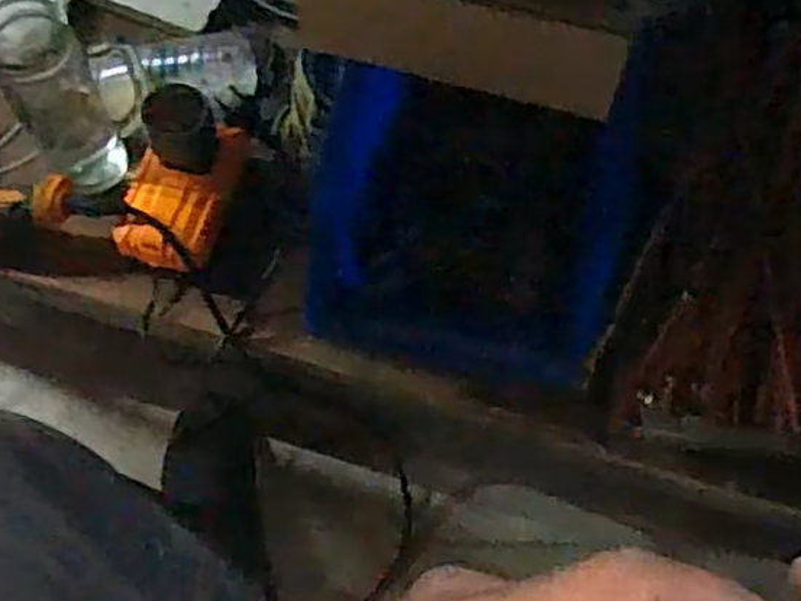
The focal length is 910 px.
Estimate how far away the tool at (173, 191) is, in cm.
72.2
